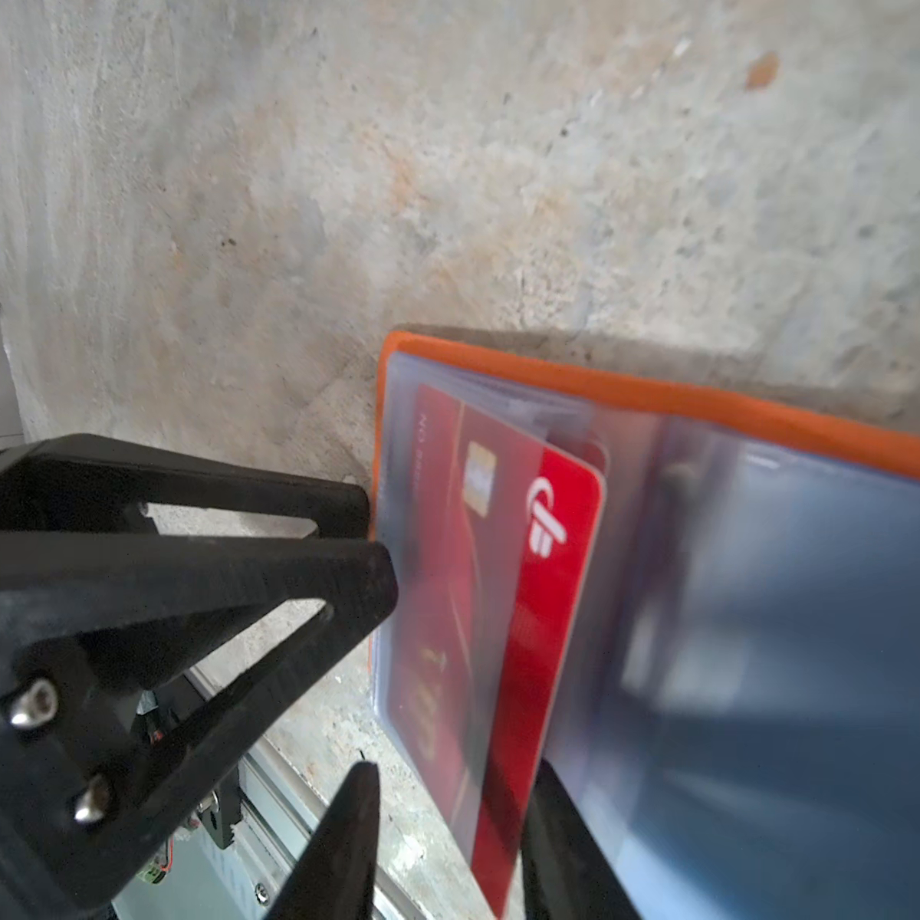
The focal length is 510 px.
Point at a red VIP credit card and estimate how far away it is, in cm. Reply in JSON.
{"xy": [504, 496], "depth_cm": 9.4}
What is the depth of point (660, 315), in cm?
8.4
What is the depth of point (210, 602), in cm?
9.2
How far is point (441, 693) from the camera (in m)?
0.119
